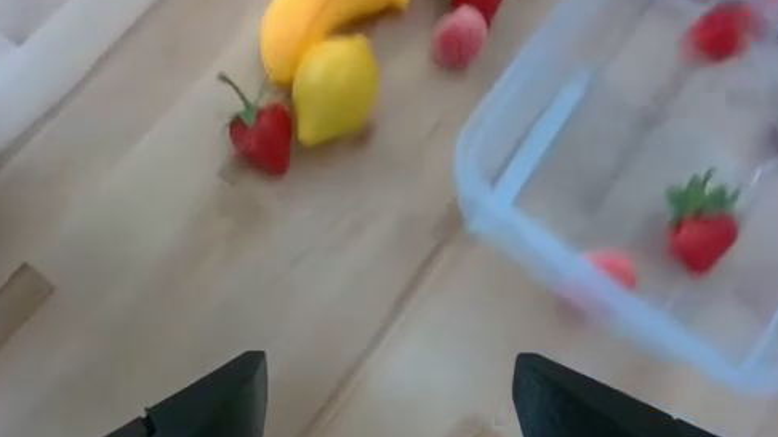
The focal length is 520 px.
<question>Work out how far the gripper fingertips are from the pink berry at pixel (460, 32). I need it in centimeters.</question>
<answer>roughly 23.5 cm</answer>
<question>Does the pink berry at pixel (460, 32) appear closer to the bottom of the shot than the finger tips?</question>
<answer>no</answer>
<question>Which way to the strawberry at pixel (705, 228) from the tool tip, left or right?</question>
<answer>right</answer>
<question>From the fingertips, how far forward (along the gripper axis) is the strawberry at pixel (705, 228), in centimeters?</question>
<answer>roughly 15.7 cm</answer>
